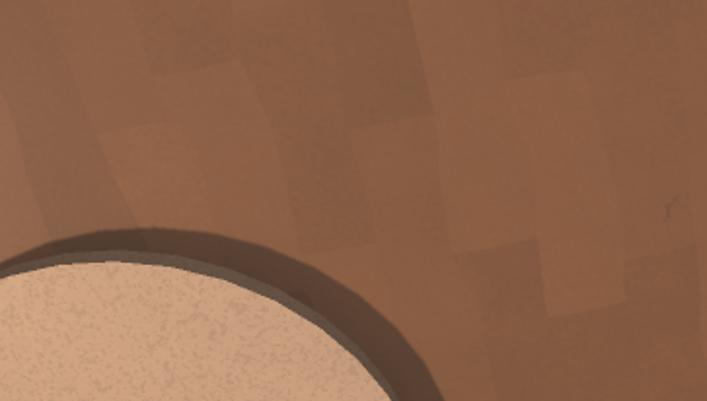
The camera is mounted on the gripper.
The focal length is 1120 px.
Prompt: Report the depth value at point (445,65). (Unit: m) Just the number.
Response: 0.167

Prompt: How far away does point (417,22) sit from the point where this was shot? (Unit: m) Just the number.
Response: 0.165

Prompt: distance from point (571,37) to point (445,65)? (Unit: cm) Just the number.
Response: 1.9

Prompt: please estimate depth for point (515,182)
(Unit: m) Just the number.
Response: 0.175

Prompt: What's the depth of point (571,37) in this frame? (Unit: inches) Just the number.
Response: 6.5

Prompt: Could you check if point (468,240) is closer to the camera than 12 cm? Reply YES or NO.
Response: NO.

